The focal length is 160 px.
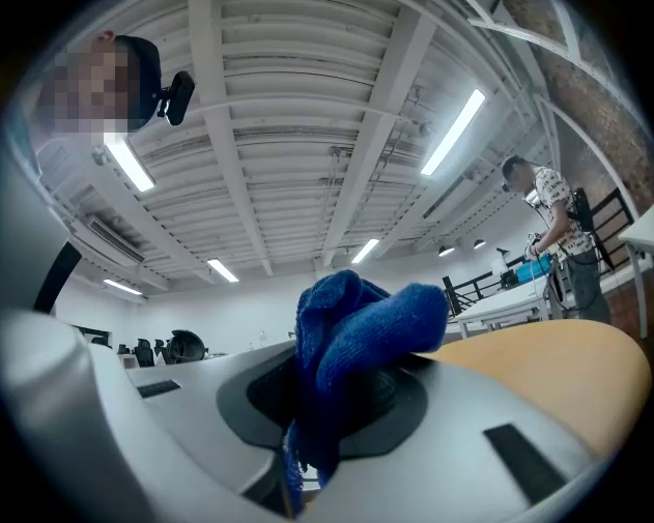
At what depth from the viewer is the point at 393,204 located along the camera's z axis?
9.469 feet

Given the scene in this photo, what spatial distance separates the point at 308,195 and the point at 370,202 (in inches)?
46.28

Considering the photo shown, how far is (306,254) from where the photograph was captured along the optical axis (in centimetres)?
395.1

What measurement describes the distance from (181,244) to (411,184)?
4.485 metres

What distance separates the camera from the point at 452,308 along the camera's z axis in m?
2.840

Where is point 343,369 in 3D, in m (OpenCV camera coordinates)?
(0.009, 0.057, 0.073)

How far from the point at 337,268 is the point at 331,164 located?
2.715m

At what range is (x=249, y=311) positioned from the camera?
3.432 metres

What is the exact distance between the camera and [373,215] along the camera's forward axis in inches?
122.77

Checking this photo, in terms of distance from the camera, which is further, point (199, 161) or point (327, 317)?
point (199, 161)

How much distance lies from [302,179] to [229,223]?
1.456 metres

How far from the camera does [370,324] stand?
7.7 centimetres

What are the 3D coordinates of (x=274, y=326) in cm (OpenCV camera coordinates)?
(-123.2, 152.6, 340.6)

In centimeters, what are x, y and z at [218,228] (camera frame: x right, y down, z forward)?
(-191.0, -57.8, 240.0)

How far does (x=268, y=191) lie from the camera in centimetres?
200.7

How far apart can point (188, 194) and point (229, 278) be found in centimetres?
191.2

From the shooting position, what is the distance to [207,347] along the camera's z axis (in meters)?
2.871

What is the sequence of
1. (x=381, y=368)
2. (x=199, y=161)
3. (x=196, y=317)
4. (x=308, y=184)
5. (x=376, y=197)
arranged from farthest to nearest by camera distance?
(x=196, y=317), (x=376, y=197), (x=308, y=184), (x=199, y=161), (x=381, y=368)

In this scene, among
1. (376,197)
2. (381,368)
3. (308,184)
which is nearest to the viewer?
(381,368)

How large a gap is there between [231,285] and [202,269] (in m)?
0.804

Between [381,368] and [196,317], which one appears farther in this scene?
[196,317]

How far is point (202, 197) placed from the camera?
1769 mm
